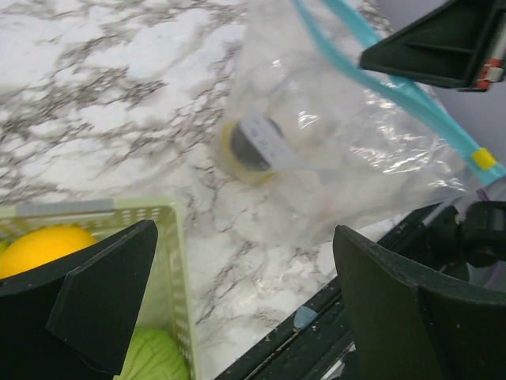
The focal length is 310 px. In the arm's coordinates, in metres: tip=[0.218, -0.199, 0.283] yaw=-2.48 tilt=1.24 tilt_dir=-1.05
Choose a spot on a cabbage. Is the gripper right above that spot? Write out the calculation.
Cabbage: at (155, 358)
Going straight down, the gripper lands at: (181, 269)
Gap right in the picture ≈ -0.018 m
Gap up in the picture ≈ -0.080 m
Picture right, in the arm's axes = (cos(yaw), sin(yaw)) = (cos(-2.48), sin(-2.48)) = (-0.789, -0.614)
Picture up, in the arm's axes = (-sin(yaw), cos(yaw)) = (0.614, -0.789)
Move = gap right × picture right + gap up × picture up = -0.018 × (-0.789, -0.614) + (-0.080) × (0.614, -0.789) = (-0.035, 0.074) m
Target = tip + move = (0.218, -0.199) + (-0.035, 0.074) = (0.183, -0.125) m
Length of the move = √((-0.035)² + 0.074²) = 0.082 m
Lined up (within 0.02 m)? 0.082 ≥ 0.02, so no
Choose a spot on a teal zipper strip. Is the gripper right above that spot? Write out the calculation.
Teal zipper strip: at (457, 138)
Going straight down, the gripper lands at: (181, 269)
Gap right in the picture ≈ 0.171 m
Gap up in the picture ≈ 0.084 m
Picture right, in the arm's axes = (cos(yaw), sin(yaw)) = (cos(-2.48), sin(-2.48)) = (-0.789, -0.614)
Picture up, in the arm's axes = (-sin(yaw), cos(yaw)) = (0.614, -0.789)
Move = gap right × picture right + gap up × picture up = 0.171 × (-0.789, -0.614) + 0.084 × (0.614, -0.789) = (-0.083, -0.171) m
Target = tip + move = (0.218, -0.199) + (-0.083, -0.171) = (0.135, -0.370) m
Length of the move = √((-0.083)² + (-0.171)²) = 0.190 m
Lined up (within 0.02 m)? 0.190 ≥ 0.02, so no
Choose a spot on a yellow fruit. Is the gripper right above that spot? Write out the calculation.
Yellow fruit: at (41, 247)
Going straight down, the gripper lands at: (181, 269)
Gap right in the picture ≈ -0.129 m
Gap up in the picture ≈ 0.018 m
Picture right, in the arm's axes = (cos(yaw), sin(yaw)) = (cos(-2.48), sin(-2.48)) = (-0.789, -0.614)
Picture up, in the arm's axes = (-sin(yaw), cos(yaw)) = (0.614, -0.789)
Move = gap right × picture right + gap up × picture up = -0.129 × (-0.789, -0.614) + 0.018 × (0.614, -0.789) = (0.113, 0.065) m
Target = tip + move = (0.218, -0.199) + (0.113, 0.065) = (0.331, -0.134) m
Length of the move = √(0.113² + 0.065²) = 0.130 m
Lined up (within 0.02 m)? 0.130 ≥ 0.02, so no
